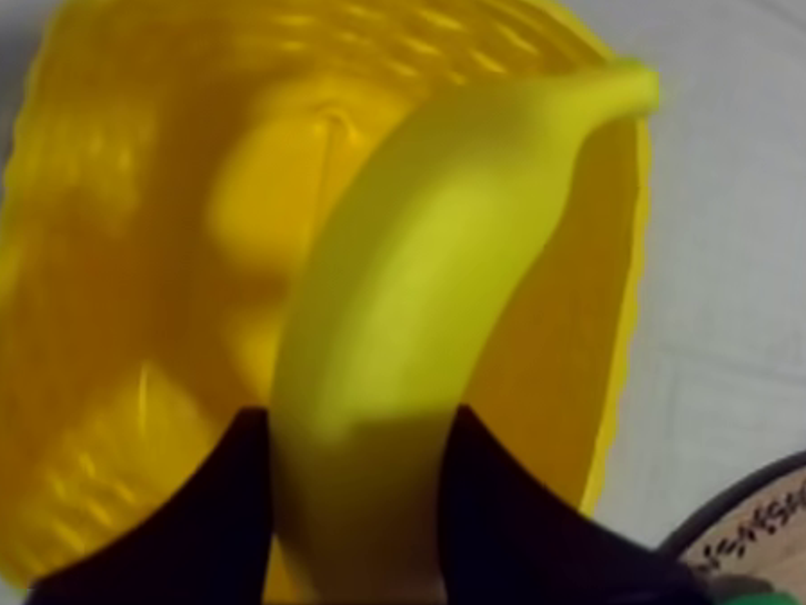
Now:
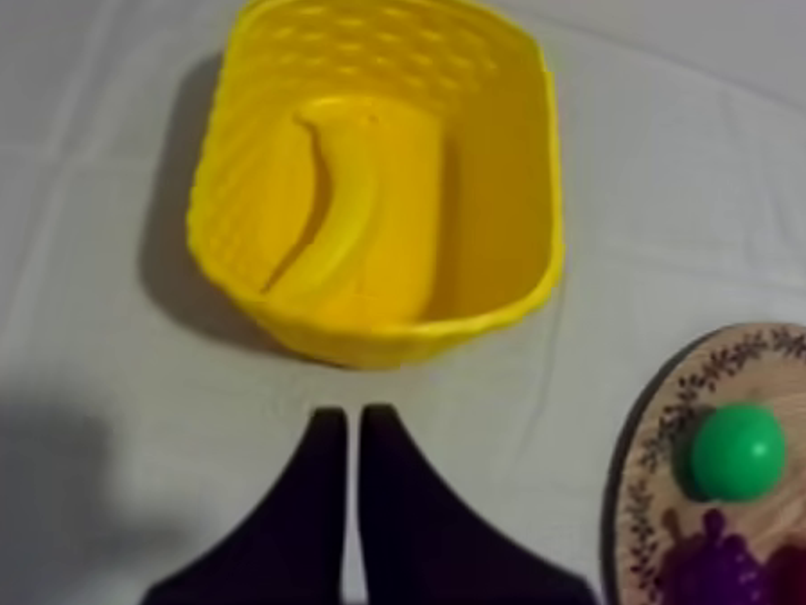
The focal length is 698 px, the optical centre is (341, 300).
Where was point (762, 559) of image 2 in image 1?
out of view
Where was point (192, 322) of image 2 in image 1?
hidden
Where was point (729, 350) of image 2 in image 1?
[778, 503]
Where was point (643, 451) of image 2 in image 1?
out of view
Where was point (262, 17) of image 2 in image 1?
[100, 11]
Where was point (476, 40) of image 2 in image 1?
[526, 47]
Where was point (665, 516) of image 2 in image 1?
out of view
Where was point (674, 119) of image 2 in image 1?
[793, 131]
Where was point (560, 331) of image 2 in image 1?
hidden
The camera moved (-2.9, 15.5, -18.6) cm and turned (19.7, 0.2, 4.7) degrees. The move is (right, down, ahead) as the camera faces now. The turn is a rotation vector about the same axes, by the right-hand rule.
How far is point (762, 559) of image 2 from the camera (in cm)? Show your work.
In image 1: out of view, so can't triangulate
Depth ≈ 40.6 cm
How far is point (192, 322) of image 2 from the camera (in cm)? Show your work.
In image 1: hidden, so can't triangulate
Depth ≈ 42.6 cm
